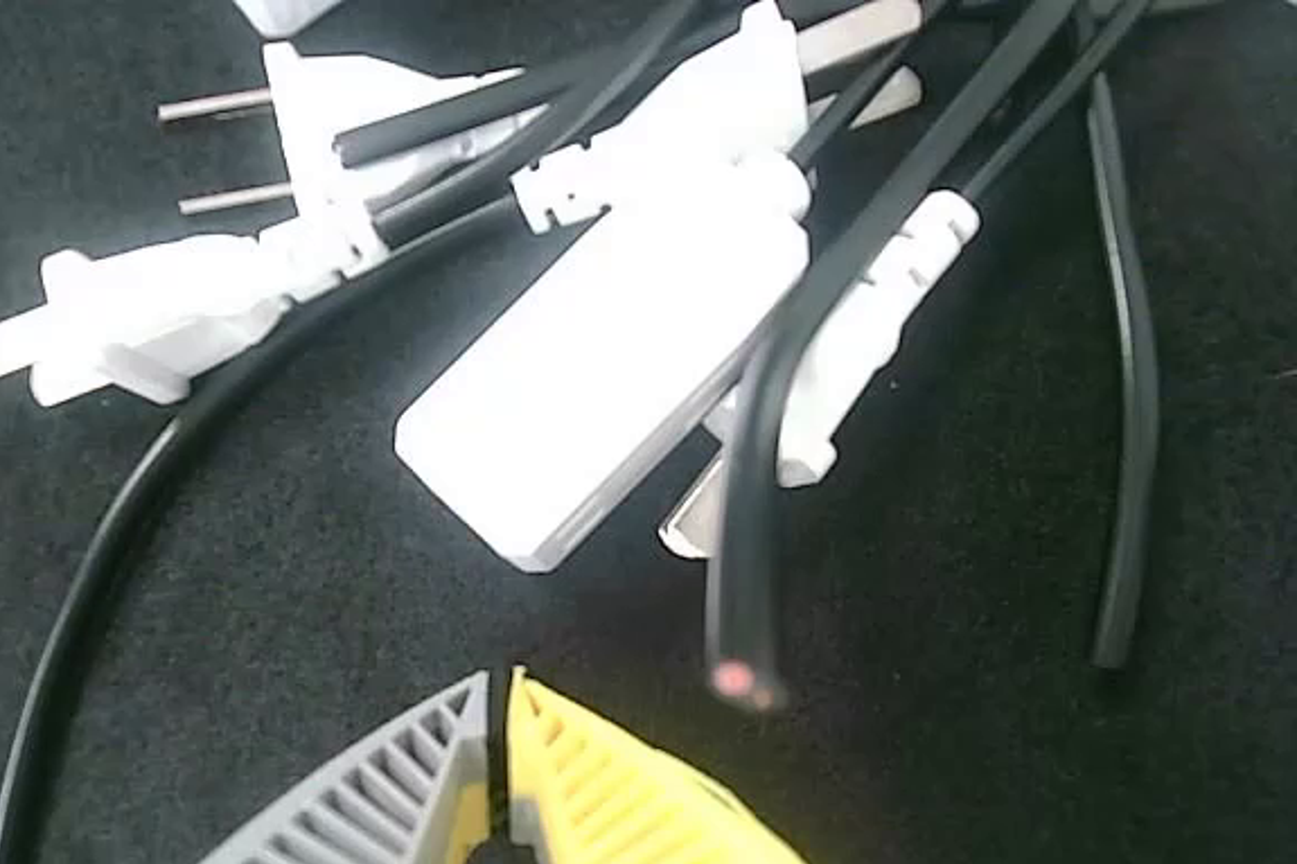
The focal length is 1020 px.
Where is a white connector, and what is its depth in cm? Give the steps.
Position in the image: (734, 102)
Edges: (686, 63), (750, 152)
Apparent size = √((750 - 686)² + (152 - 63)²) = 110 px
Real size ≈ 1.4 cm
Depth = focal length × real size / apparent size = 1020 × 1.4 / 110 = 13.0 cm
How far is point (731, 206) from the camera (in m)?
0.114
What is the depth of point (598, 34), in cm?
14.3
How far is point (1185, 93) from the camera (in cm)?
14.0
